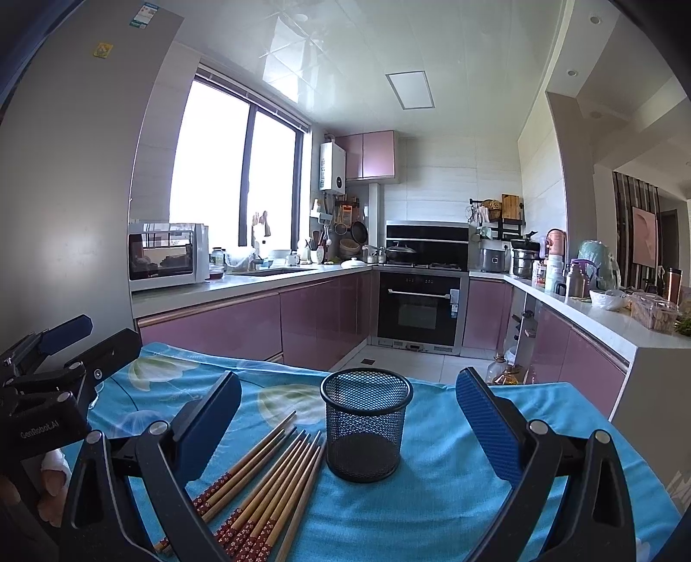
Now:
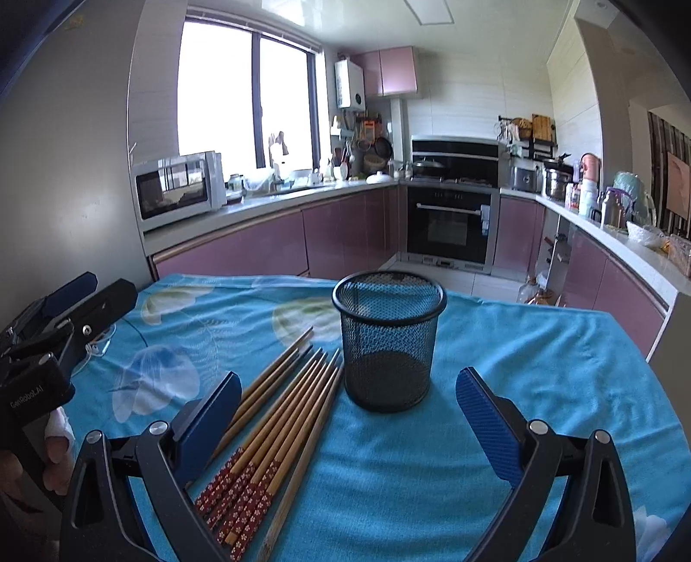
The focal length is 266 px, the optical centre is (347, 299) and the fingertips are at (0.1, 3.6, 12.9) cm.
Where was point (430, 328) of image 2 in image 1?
[399, 415]
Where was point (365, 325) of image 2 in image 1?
[345, 413]
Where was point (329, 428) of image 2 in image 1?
[315, 495]
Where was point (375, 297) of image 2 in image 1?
[353, 390]
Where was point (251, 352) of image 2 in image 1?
[240, 429]
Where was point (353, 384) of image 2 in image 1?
[334, 459]
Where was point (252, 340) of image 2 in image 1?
[240, 418]
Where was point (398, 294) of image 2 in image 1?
[372, 387]
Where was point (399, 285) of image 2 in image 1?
[373, 381]
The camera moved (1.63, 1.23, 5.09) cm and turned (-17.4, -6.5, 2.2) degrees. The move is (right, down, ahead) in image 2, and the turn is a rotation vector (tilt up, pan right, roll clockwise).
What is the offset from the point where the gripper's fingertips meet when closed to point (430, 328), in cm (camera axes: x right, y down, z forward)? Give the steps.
In image 1: (399, 415)
Lens distortion: small
With the camera's turn undone = (399, 415) rotated by (17.4, 6.5, -2.2) degrees = (429, 327)
Disparity in x = 429 - 430 = -1 px, too small to triangulate
Estimated depth ≈ 18.6 cm
Right of the camera ≈ 6.1 cm
Down from the camera ≈ 2.1 cm
Offset = (right, down, depth) - fingertips = (6.1, 2.1, 18.6) - (0.1, 3.6, 12.9) = (6.0, -1.5, 5.7) cm
Is that point where the fingertips would close? no
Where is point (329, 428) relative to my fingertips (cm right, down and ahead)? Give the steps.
In image 1: (315, 495)
Lens distortion: too large to triangulate
Estimated depth ≈ 20.1 cm
Right of the camera ≈ -1.4 cm
Down from the camera ≈ 10.7 cm
Offset = (right, down, depth) - fingertips = (-1.4, 10.7, 20.1) - (0.1, 3.6, 12.9) = (-1.5, 7.1, 7.2) cm
Is that point where the fingertips would close? no
